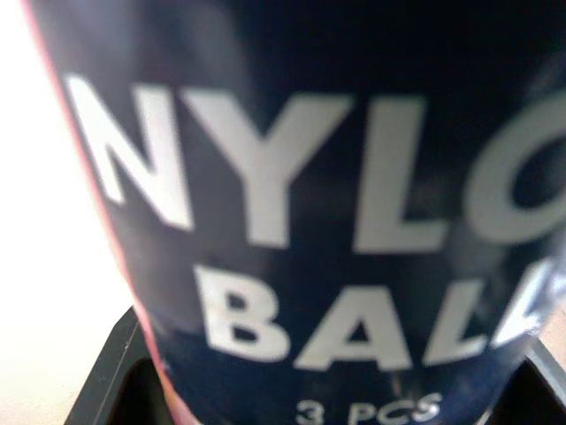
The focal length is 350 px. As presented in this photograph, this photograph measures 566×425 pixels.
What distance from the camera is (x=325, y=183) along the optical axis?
3.9 centimetres

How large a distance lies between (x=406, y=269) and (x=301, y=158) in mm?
20

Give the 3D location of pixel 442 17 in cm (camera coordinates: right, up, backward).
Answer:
(1.5, 1.8, -3.2)

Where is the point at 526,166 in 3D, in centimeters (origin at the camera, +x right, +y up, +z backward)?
(2.8, 0.5, -3.9)

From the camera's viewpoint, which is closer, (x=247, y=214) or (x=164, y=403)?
(x=247, y=214)

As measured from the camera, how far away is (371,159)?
0.123ft

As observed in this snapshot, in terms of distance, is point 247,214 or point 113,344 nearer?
point 247,214

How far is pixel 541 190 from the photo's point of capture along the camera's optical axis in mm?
41

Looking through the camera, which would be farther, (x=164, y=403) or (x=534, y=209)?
(x=164, y=403)

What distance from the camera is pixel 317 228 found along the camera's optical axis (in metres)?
0.042

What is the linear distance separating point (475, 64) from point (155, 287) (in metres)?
0.051

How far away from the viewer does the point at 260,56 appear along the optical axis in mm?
34

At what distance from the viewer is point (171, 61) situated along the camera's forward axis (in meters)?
0.036

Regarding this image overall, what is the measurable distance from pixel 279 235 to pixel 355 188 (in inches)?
0.43

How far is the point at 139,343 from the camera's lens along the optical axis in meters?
0.063

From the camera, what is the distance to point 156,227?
4.8 cm

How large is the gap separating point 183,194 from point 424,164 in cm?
2.9

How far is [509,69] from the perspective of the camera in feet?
0.112

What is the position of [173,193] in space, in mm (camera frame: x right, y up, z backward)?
(-14, 2, -44)

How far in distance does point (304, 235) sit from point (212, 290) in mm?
17

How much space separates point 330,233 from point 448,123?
18mm
